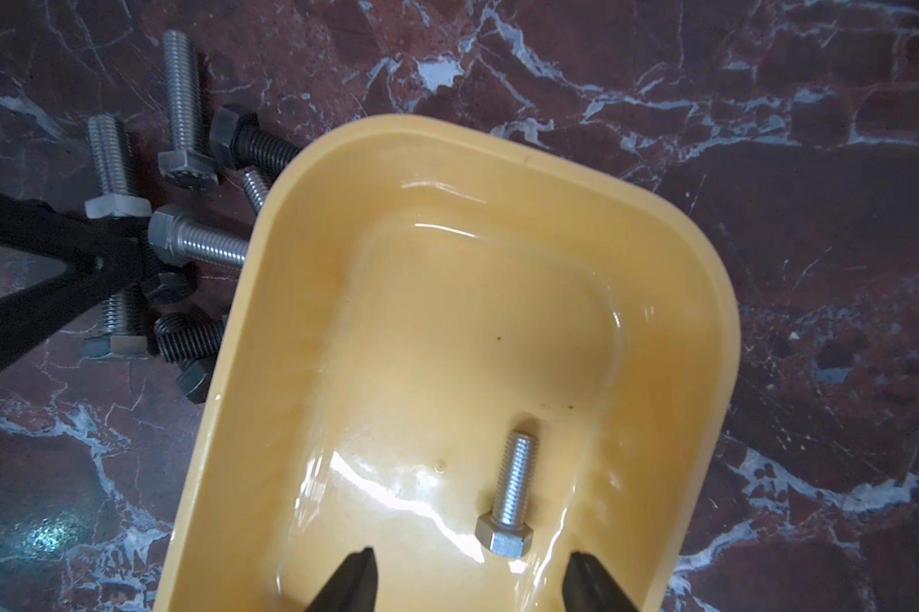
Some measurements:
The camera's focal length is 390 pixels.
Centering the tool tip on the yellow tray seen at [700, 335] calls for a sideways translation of 3 inches to the right.
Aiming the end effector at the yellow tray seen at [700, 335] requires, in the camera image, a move up.
